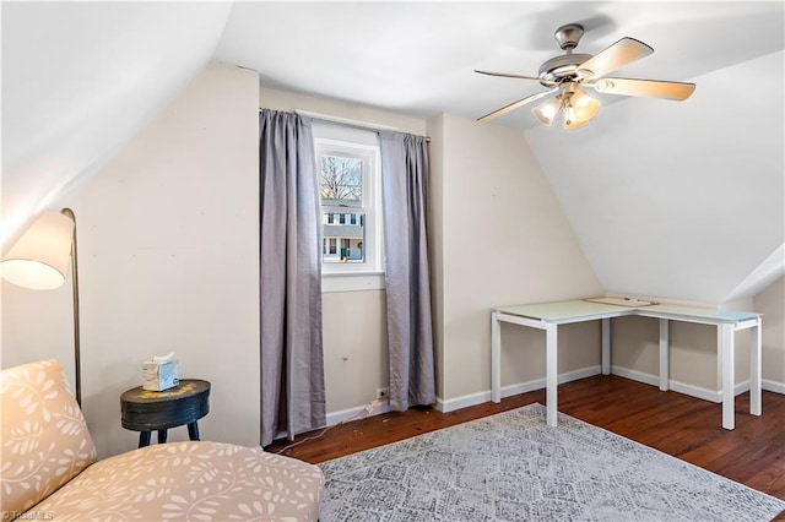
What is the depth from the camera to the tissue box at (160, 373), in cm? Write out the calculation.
Edge pixels: (142, 375), (178, 375)
Physical span across the line of sight ≈ 17.2 cm
Span in the image = 178 - 142 = 36 px
Focal length ≈ 400 px
Distance from the camera = focal length · physical span / span in the image = 400 · 17.2 / 36 = 191.1 cm
